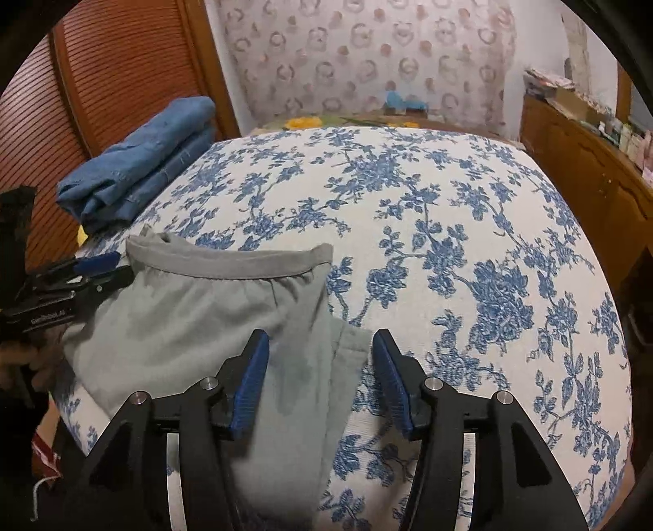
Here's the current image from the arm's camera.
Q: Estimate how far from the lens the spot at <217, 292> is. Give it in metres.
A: The distance from the camera to the spot at <217, 292> is 0.14 metres.
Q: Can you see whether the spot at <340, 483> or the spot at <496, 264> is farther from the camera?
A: For the spot at <340, 483> versus the spot at <496, 264>, the deeper object is the spot at <496, 264>.
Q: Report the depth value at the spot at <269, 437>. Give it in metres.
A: The camera is separated from the spot at <269, 437> by 0.09 metres.
